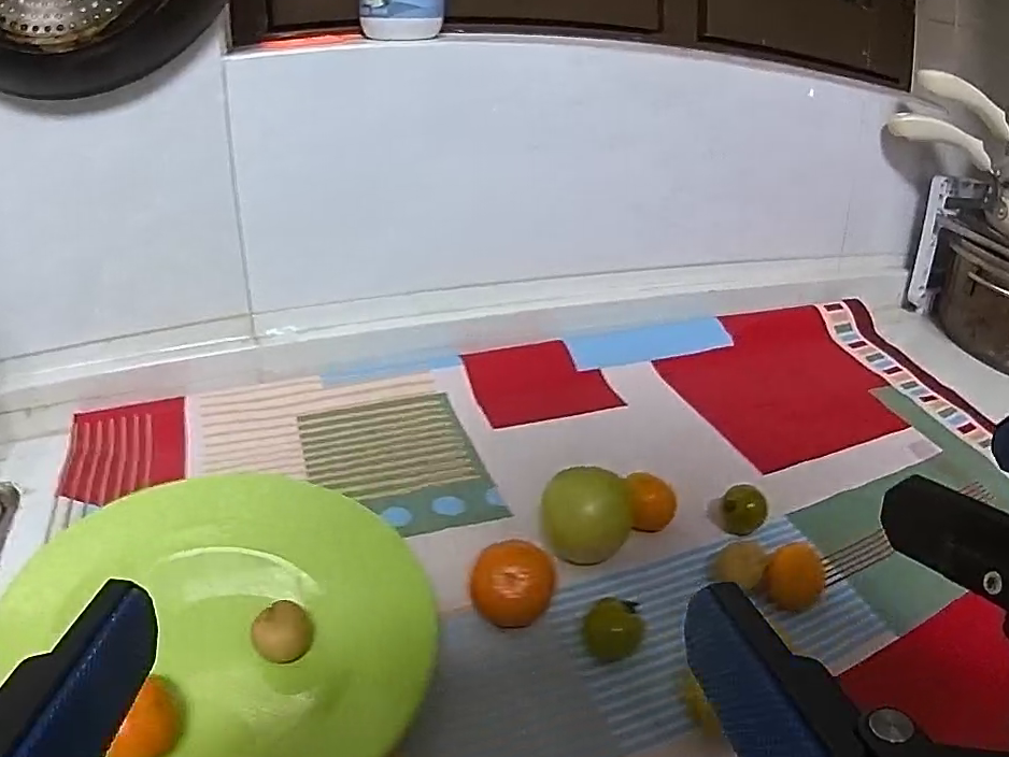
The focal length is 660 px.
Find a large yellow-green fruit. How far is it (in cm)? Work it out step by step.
Position in the image: (586, 502)
Endpoints: (586, 466), (586, 565)
Size in the image = 565 - 466 = 99 px
Physical size ~ 5.0 cm
Distance from the camera = focal length * physical size / size in the image = 660 * 5.0 / 99 = 33.3 cm
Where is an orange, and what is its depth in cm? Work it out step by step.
Position in the image: (509, 574)
Endpoints: (512, 540), (512, 627)
Size in the image = 627 - 540 = 87 px
Physical size ~ 4.1 cm
Distance from the camera = focal length * physical size / size in the image = 660 * 4.1 / 87 = 31.1 cm
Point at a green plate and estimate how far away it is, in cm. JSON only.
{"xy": [275, 740], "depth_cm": 24.3}
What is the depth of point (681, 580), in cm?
32.0
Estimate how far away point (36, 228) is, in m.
0.395
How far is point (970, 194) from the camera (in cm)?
55.2
